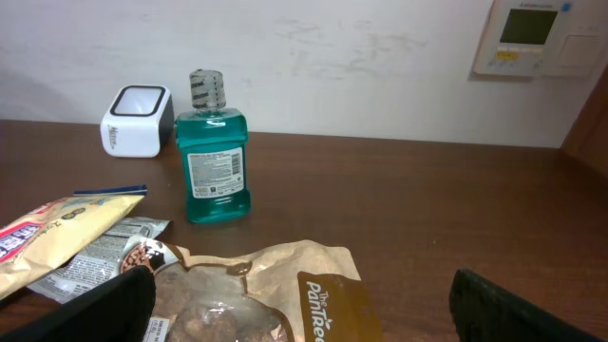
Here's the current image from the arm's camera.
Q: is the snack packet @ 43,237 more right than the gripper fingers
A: no
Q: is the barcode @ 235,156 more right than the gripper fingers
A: no
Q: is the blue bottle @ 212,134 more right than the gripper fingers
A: no
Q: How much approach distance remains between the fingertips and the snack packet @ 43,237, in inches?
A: 5.6 in
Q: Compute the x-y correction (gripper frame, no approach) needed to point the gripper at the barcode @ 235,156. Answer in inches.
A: left: 3.0 in, down: 2.3 in
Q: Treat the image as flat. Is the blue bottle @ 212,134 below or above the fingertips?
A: above
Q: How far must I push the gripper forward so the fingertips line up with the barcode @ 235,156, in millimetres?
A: 246 mm
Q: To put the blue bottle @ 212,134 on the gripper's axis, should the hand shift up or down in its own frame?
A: down
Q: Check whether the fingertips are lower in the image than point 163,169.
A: yes
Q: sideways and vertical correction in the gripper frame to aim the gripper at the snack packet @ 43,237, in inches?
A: left: 8.8 in, down: 3.6 in
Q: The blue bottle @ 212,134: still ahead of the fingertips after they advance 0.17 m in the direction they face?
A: yes
